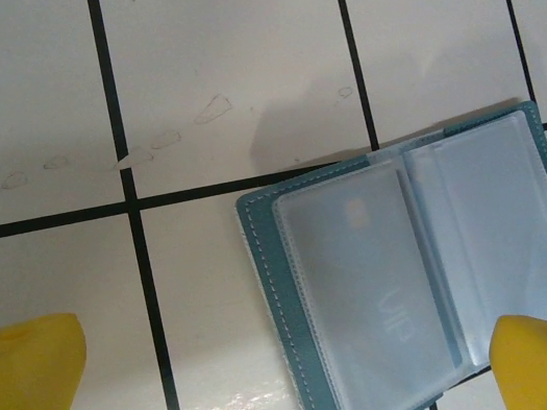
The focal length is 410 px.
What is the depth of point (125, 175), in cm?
14.0
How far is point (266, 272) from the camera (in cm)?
14.8
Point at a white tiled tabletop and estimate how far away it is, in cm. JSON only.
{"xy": [231, 37], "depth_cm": 15.9}
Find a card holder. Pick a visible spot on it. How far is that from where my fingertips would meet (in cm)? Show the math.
Where the fingertips would meet: pixel (286, 335), depth ≈ 9.4 cm
Card holder: pixel (418, 266), depth ≈ 16.5 cm
Forward = object depth - fingertip depth = 16.5 - 9.4 = 7.1 cm
Right of the fingertips ≈ 5.4 cm
Down from the fingertips ≈ -0.2 cm
Straight-line distance = √(forward² + right² + down²) = √(7.1² + 5.4² + (-0.2)²) = 8.9 cm
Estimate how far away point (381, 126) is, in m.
0.18
